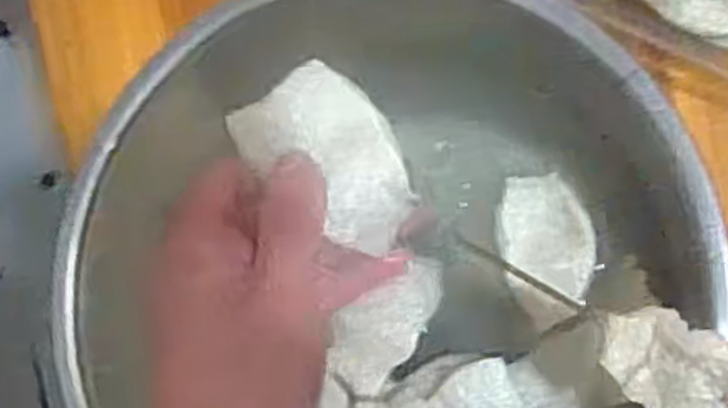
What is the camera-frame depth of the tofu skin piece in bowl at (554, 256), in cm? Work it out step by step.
Opposite edges: (513, 175), (565, 318)
True size across the view ≈ 7.7 cm
Size in the image = √((565 - 513)² + (318 - 175)²) = 152 px
Focal length ≈ 990 px
Depth = focal length · true size / size in the image = 990 · 7.7 / 152 = 50.2 cm
